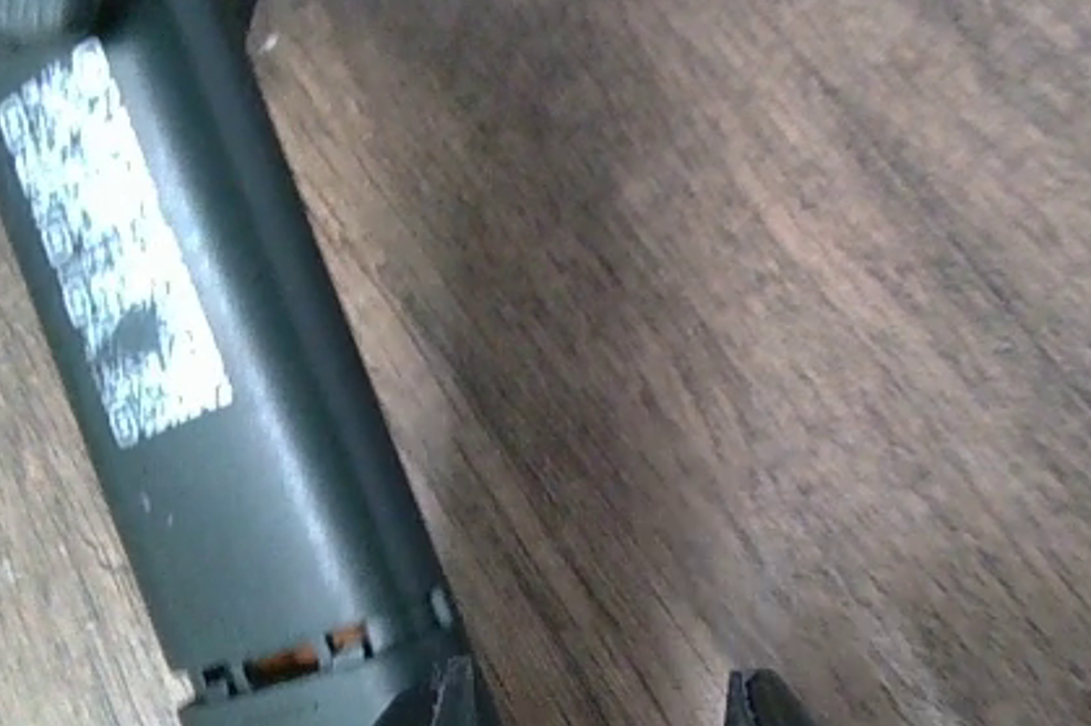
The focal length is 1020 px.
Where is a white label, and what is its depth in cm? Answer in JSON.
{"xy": [113, 248], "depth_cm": 11.1}
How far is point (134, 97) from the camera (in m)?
0.11
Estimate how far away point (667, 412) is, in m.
0.14
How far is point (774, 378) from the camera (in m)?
0.13
